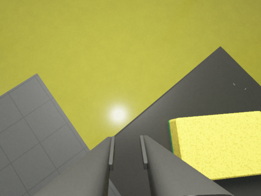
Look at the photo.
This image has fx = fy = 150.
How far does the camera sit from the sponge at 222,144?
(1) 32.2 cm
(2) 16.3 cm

2

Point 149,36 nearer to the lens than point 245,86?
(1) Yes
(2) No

2

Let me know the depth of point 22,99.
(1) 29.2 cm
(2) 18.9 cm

2

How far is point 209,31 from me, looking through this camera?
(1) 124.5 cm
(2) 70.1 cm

1

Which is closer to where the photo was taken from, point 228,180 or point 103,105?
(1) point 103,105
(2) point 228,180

2

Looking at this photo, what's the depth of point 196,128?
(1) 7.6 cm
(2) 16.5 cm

2

